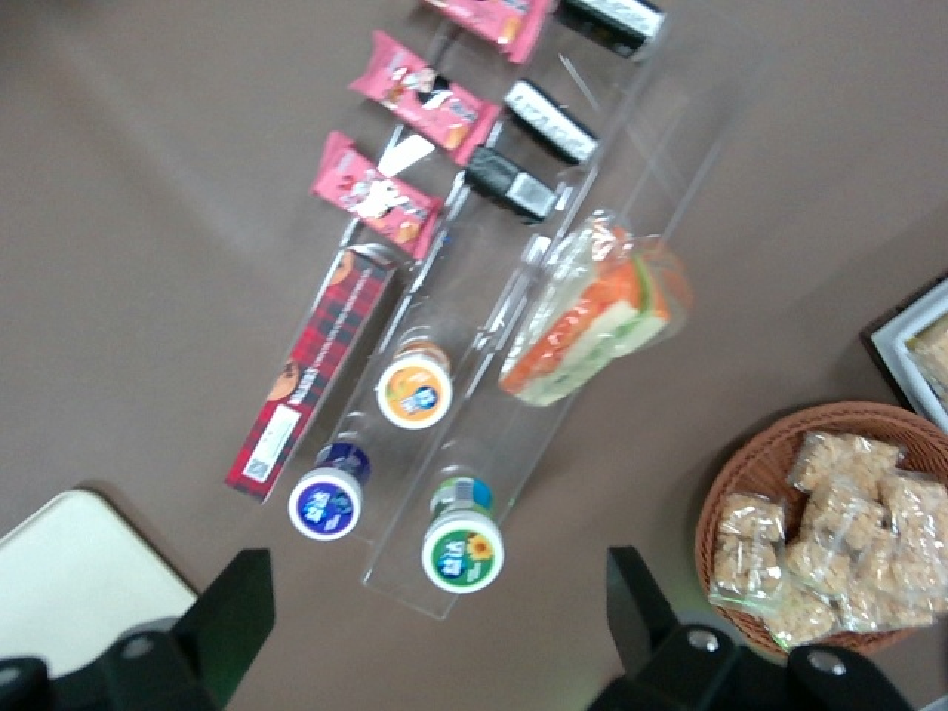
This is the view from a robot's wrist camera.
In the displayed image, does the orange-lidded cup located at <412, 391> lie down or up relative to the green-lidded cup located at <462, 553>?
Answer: Up.
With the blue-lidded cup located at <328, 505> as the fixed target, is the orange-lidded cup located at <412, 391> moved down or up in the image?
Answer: Down.
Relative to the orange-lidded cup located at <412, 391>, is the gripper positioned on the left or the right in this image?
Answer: Right.
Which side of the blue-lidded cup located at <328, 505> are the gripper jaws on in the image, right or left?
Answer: Right.
